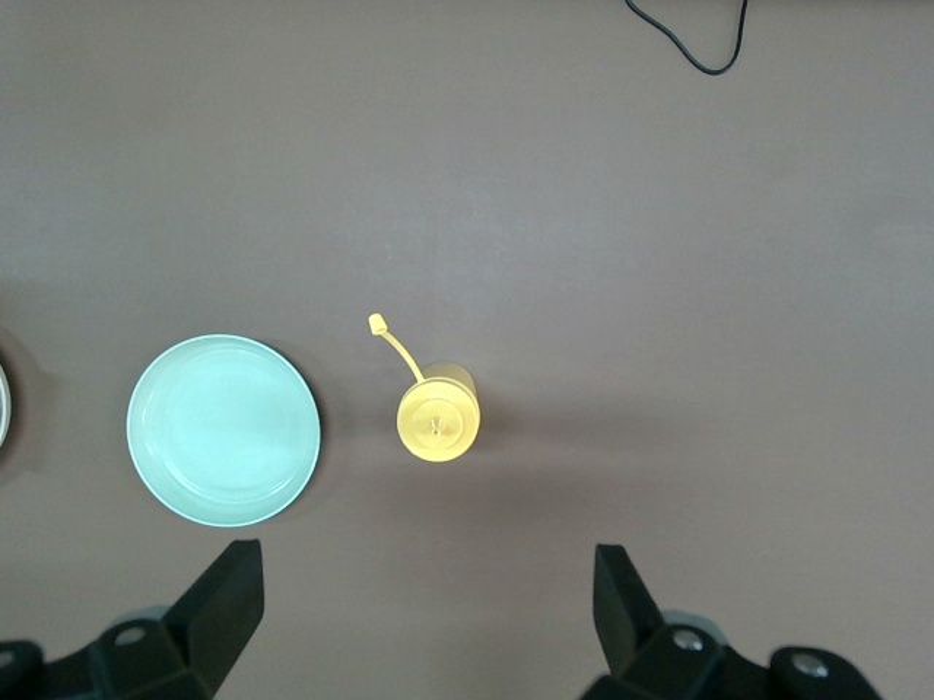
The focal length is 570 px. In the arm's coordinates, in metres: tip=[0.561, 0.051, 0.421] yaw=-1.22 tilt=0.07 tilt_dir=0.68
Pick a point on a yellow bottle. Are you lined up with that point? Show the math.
Yellow bottle: pixel (440, 409)
Spot straight below the gripper: (461, 418)
Error right in the picture ≈ -0.016 m
Error up in the picture ≈ 0.007 m
Picture right, in the arm's axes = (cos(yaw), sin(yaw)) = (cos(-1.22), sin(-1.22)) = (0.344, -0.939)
Picture up, in the arm's axes = (-sin(yaw), cos(yaw)) = (0.939, 0.344)
Move = error right × picture right + error up × picture up = -0.016 × (0.344, -0.939) + 0.007 × (0.939, 0.344) = (0.001, 0.017) m
Target = tip + move = (0.561, 0.051) + (0.001, 0.017) = (0.562, 0.068) m
Length of the move = √(0.001² + 0.017²) = 0.017 m
Lined up (within 0.02 m)? 0.017 < 0.02, so yes
